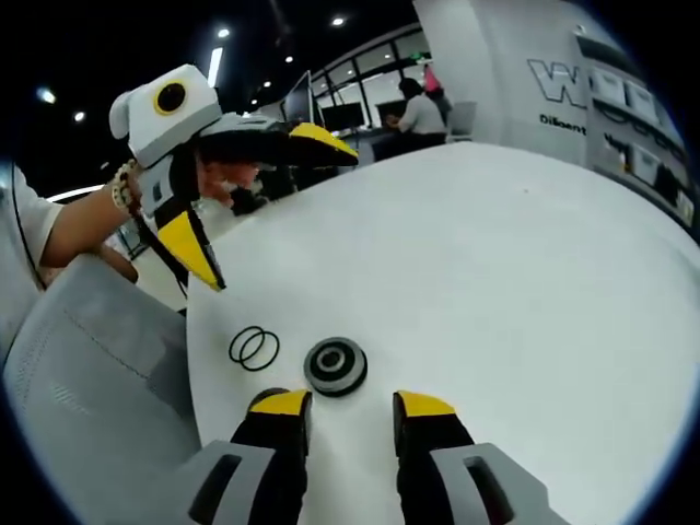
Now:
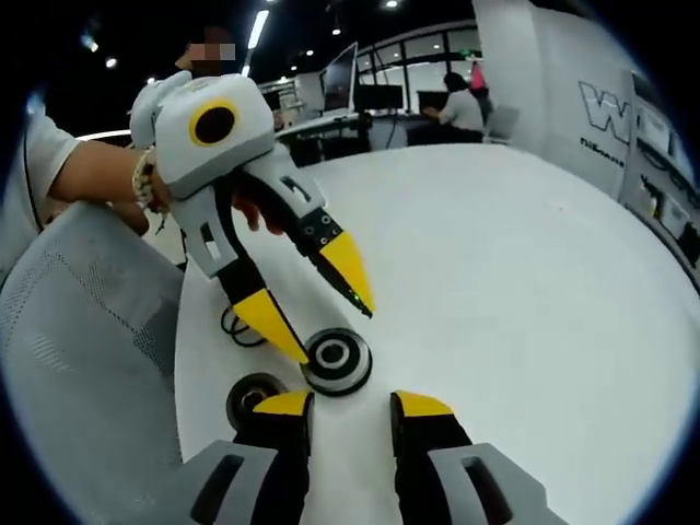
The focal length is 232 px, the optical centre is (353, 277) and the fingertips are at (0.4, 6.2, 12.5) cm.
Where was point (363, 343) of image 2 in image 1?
[358, 348]
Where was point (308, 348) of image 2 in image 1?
[310, 357]
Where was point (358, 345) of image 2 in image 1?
[353, 350]
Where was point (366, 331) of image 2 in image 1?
[360, 337]
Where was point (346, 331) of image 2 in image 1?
[342, 340]
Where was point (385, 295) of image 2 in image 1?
[374, 302]
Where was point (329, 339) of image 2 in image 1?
[328, 347]
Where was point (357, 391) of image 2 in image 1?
[354, 391]
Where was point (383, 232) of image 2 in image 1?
[361, 246]
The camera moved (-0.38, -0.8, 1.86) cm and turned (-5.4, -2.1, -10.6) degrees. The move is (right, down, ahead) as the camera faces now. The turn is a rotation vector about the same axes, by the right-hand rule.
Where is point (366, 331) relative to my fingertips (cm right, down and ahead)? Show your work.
In image 1: (360, 337)
Lens distortion: small
Corrected for the turn = (360, 337) rotated by (5.4, 2.1, 10.6) degrees = (359, 315)
Shift in y = 315 - 331 = -16 px
Pixels from centre = 315 - 277 = 38 px
Depth = (focal length * move down - pixels from centre * move ahead) / shift = (232 * (-0.8) - 38 * 1.86) / (-16) = (-185.6 - 70.68) / (-16) = -256.28 / (-16) = 16.0 cm
Right of the camera = (x - centre x) * depth / focal length = (366 - 353) * 16.0 / 232 = 0.9 cm
Down from the camera = (y - centre y) * depth / focal length = (331 - 277) * 16.0 / 232 = 3.7 cm
From the fingertips = (right, down, depth) - fingertips = (0.9, 3.7, 16.0) - (0.4, 6.2, 12.5) = (0.5, -2.5, 3.5) cm
Between the fingers? no
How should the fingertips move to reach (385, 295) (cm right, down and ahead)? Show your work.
In image 1: (374, 302)
Lens distortion: small
Corrected for the turn = (374, 302) rotated by (5.4, 2.1, 10.6) degrees = (379, 284)
Shift in y = 284 - 295 = -11 px
Pixels from centre = 284 - 277 = 7 px
Depth = (focal length * move down - pixels from centre * move ahead) / shift = (232 * (-0.8) - 7 * 1.86) / (-11) = (-185.6 - 13.02) / (-11) = -198.62 / (-11) = 18.1 cm
Right of the camera = (x - centre x) * depth / focal length = (385 - 353) * 18.1 / 232 = 2.5 cm
Down from the camera = (y - centre y) * depth / focal length = (295 - 277) * 18.1 / 232 = 1.4 cm
From the fingertips = (right, down, depth) - fingertips = (2.5, 1.4, 18.1) - (0.4, 6.2, 12.5) = (2.1, -4.8, 5.6) cm
Between the fingers? no
